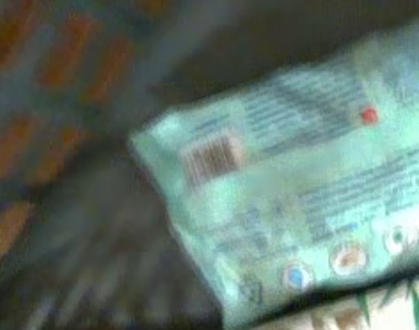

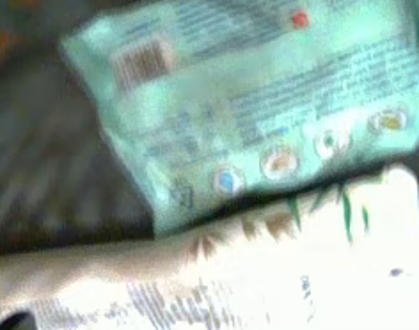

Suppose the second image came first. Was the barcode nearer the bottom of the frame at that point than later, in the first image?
no
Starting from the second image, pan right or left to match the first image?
left
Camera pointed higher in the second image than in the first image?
no
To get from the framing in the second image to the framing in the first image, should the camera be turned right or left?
left
